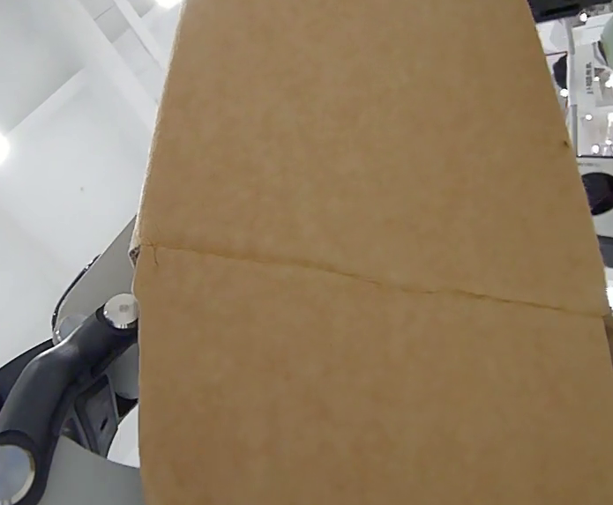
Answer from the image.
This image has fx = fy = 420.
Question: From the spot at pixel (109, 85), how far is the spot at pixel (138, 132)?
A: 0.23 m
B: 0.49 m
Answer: B: 0.49 m

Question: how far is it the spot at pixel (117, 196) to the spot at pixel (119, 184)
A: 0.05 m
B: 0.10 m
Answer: B: 0.10 m

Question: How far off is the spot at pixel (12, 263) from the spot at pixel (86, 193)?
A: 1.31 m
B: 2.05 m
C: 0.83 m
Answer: C: 0.83 m

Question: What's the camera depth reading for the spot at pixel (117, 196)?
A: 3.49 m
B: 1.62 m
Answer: A: 3.49 m

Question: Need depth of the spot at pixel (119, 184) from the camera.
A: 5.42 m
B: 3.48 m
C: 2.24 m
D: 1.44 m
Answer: B: 3.48 m

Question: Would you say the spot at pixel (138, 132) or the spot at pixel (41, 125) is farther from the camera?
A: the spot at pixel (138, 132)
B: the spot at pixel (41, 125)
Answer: A: the spot at pixel (138, 132)

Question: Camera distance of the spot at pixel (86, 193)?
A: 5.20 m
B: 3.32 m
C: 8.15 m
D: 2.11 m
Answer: B: 3.32 m

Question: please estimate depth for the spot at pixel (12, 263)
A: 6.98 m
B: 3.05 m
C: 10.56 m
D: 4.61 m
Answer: B: 3.05 m

